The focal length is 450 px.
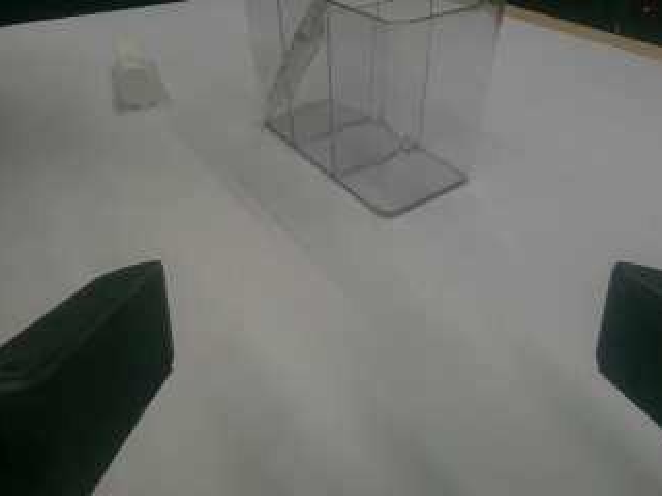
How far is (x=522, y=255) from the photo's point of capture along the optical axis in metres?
0.194

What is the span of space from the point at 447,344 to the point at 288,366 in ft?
0.187

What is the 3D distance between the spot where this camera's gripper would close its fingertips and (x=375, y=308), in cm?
6.4

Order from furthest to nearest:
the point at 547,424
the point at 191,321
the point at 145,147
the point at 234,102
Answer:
the point at 234,102 → the point at 145,147 → the point at 191,321 → the point at 547,424

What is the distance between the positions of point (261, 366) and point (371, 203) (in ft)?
0.321

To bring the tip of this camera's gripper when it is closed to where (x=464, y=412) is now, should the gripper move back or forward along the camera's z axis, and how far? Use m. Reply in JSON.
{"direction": "forward", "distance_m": 0.029}

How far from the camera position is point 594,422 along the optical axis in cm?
13.7

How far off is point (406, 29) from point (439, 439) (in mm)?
136

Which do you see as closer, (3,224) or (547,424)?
(547,424)

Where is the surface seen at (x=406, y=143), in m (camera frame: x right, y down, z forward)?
(0.032, -0.044, 0.191)

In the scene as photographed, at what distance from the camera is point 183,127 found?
0.941 ft

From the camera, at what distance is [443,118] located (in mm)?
196

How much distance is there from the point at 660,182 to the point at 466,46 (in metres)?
0.139

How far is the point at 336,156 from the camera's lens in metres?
0.224

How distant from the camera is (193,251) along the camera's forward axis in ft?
0.654

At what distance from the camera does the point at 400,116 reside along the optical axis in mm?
180

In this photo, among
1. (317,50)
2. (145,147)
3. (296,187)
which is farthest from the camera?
(145,147)

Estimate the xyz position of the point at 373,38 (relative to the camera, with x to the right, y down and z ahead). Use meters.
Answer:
(0.016, -0.077, 0.164)

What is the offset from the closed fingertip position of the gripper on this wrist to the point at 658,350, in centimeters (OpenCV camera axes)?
(4.3, 1.0, -4.1)

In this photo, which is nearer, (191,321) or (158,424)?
(158,424)

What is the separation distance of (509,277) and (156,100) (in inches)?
10.22

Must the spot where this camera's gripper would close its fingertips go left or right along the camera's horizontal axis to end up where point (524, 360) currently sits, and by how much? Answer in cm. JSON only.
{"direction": "right", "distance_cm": 5.7}

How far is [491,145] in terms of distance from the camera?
0.860 feet

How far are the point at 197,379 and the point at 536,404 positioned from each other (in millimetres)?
111

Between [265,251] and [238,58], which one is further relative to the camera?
[238,58]

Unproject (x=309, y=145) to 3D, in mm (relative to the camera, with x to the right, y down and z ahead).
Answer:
(-12, -56, 245)

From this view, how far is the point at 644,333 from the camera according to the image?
0.074 meters
